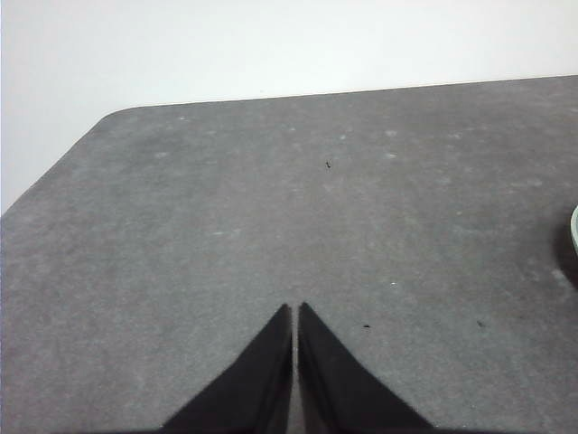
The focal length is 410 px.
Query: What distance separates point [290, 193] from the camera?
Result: Estimated at 418 mm.
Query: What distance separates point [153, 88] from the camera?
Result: Estimated at 669 mm.
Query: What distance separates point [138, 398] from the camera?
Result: Estimated at 233 mm.
